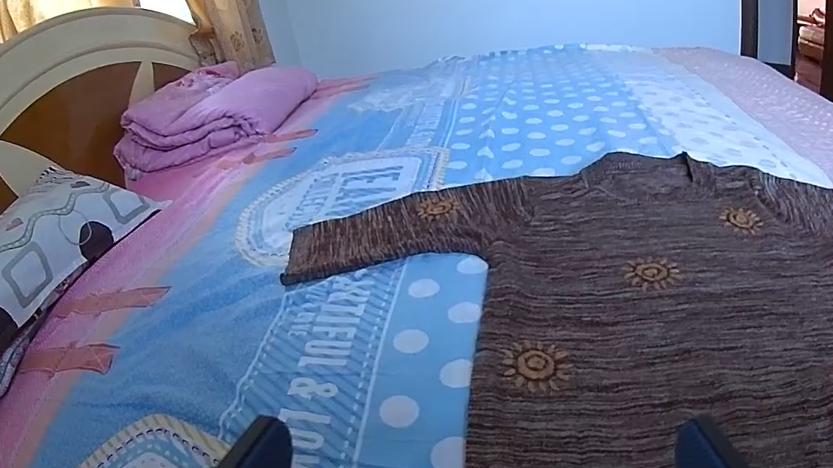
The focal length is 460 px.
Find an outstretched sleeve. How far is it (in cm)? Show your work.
Position in the image: (465, 218)
Edge pixels: (291, 248), (529, 211)
Span in pixels = √((529 - 291)² + (248 - 211)²) = 241 px
True span ≈ 29.5 cm
Distance from the camera = focal length · true span / span in pixels = 460 · 29.5 / 241 = 56.3 cm
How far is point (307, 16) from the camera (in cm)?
206.0
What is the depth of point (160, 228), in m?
0.663
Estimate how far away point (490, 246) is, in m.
0.480
